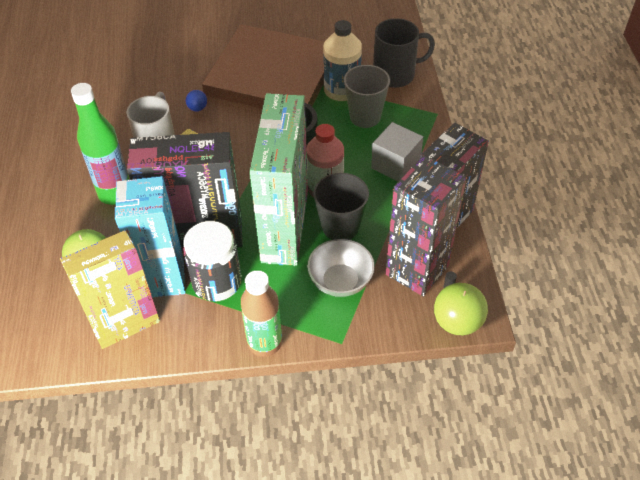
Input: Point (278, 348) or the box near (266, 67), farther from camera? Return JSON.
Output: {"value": "box near (266, 67)"}
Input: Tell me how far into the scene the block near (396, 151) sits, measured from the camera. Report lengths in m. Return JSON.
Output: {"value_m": 1.31}
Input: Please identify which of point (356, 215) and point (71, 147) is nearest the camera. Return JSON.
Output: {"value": "point (356, 215)"}
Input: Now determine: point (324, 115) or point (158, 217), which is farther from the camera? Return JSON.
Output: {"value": "point (324, 115)"}
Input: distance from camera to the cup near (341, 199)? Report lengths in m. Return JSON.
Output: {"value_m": 1.29}
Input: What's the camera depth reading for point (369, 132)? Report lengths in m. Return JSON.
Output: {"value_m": 1.43}
